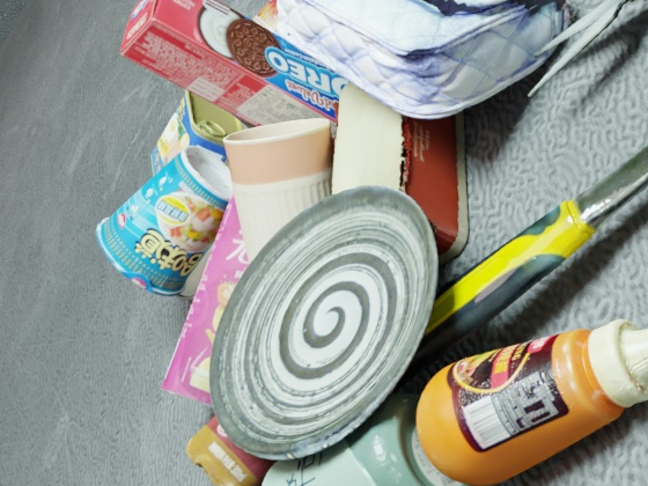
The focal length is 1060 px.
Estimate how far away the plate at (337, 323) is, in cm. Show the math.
Edge pixels: (403, 192), (247, 453)
Real size ≈ 18.3 cm
Apparent size = √((403 - 247)² + (453 - 192)²) = 304 px
Depth = focal length × real size / apparent size = 1060 × 18.3 / 304 = 63.8 cm
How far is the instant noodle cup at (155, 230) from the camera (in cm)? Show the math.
Edge pixels: (114, 267), (228, 167)
Real size ≈ 13.5 cm
Apparent size = √((228 - 114)² + (267 - 167)²) = 152 px
Depth = focal length × real size / apparent size = 1060 × 13.5 / 152 = 94.1 cm
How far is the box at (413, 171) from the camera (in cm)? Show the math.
Edge pixels: (344, 88), (448, 261)
Real size ≈ 14.5 cm
Apparent size = √((448 - 344)² + (261 - 88)²) = 202 px
Depth = focal length × real size / apparent size = 1060 × 14.5 / 202 = 76.1 cm
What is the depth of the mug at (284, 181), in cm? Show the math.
Edge pixels: (251, 127), (251, 260)
Real size ≈ 10.3 cm
Apparent size = 260 - 127 = 133 px
Depth = focal length × real size / apparent size = 1060 × 10.3 / 133 = 82.1 cm
